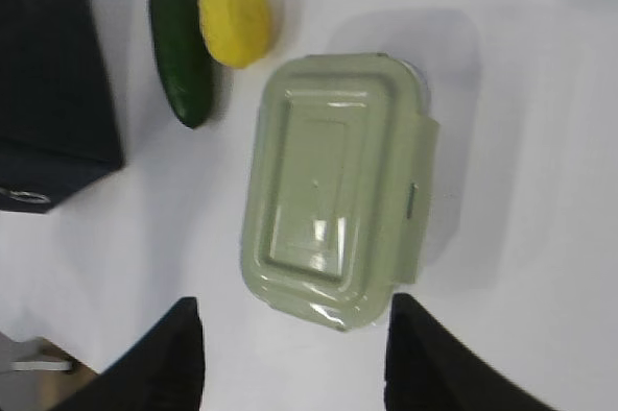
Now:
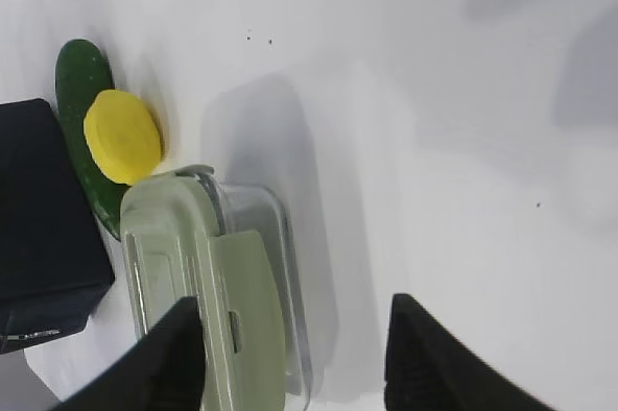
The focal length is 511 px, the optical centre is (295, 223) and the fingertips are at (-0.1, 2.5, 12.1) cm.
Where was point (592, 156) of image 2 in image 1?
out of view
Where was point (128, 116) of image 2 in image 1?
out of view
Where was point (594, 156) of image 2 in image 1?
out of view
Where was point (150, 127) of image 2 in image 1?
[266, 17]
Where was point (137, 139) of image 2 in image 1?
[258, 22]
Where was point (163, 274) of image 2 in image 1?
[328, 140]
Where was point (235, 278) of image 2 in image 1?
[424, 155]
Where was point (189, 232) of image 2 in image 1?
[394, 104]
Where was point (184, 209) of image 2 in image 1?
[394, 83]
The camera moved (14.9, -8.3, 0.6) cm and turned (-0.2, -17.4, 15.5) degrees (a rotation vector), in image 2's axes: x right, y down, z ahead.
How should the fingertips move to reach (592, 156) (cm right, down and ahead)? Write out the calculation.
In image 1: out of view, so can't triangulate
Depth ≈ 14.5 cm
Right of the camera = (x - centre x) * depth / focal length = (592 - 295) * 14.5 / 511 = 8.4 cm
Down from the camera = (y - centre y) * depth / focal length = (156 - 223) * 14.5 / 511 = -1.9 cm
Offset = (right, down, depth) - fingertips = (8.4, -1.9, 14.5) - (-0.1, 2.5, 12.1) = (8.5, -4.4, 2.4) cm
Between the fingers? no
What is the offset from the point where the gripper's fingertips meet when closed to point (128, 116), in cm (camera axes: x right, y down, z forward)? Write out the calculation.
In image 1: out of view, so can't triangulate
Depth ≈ 34.3 cm
Right of the camera = (x - centre x) * depth / focal length = (128 - 295) * 34.3 / 511 = -11.2 cm
Down from the camera = (y - centre y) * depth / focal length = (116 - 223) * 34.3 / 511 = -7.2 cm
Offset = (right, down, depth) - fingertips = (-11.2, -7.2, 34.3) - (-0.1, 2.5, 12.1) = (-11.1, -9.7, 22.2) cm
Between the fingers? no
